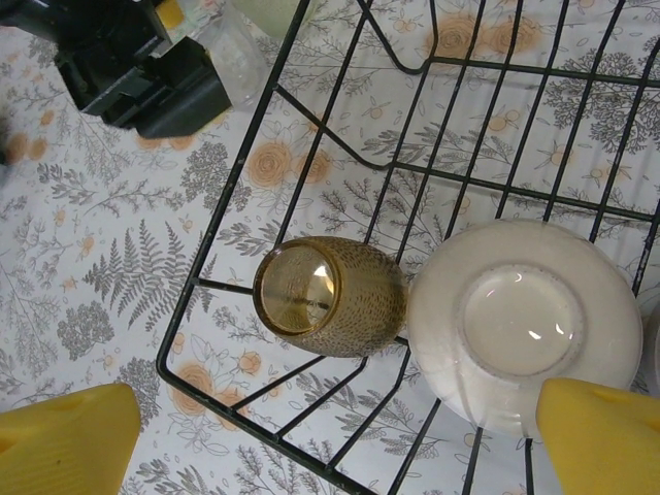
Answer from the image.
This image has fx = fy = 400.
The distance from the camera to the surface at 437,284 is 19.2 cm.
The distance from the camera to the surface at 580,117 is 25.3 cm.
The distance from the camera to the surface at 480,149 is 27.9 cm.
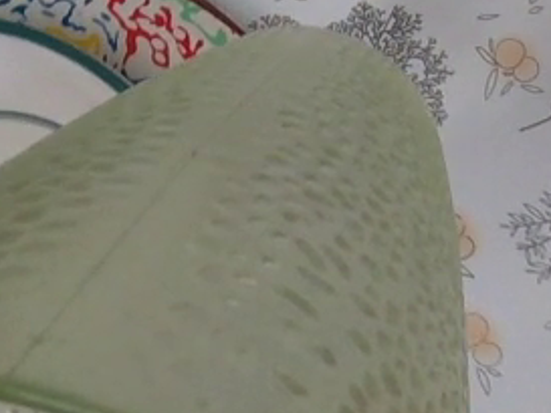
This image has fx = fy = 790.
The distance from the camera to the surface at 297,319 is 7.5 cm.
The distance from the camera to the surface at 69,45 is 26.5 cm.
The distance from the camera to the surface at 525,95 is 25.0 cm.
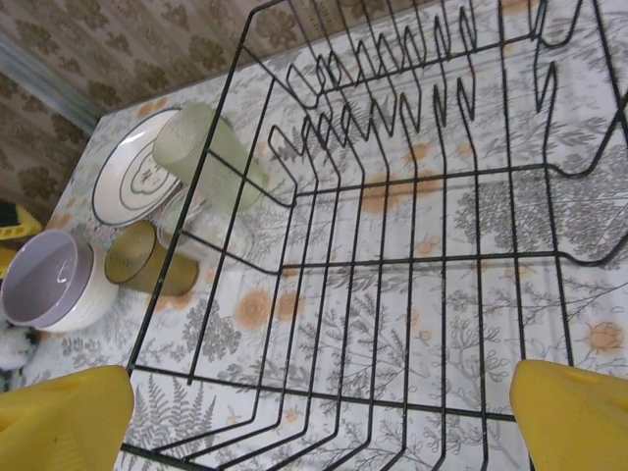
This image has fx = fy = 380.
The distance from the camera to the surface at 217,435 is 34.5 cm.
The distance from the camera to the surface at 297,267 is 38.8 cm.
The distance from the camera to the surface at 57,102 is 77.6 cm.
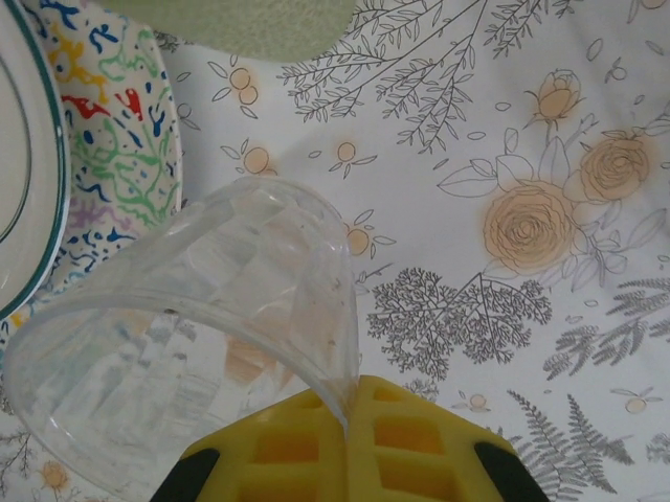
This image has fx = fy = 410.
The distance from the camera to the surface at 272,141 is 19.0 cm.
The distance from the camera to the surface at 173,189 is 18.0 cm.
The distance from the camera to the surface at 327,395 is 7.7 cm.
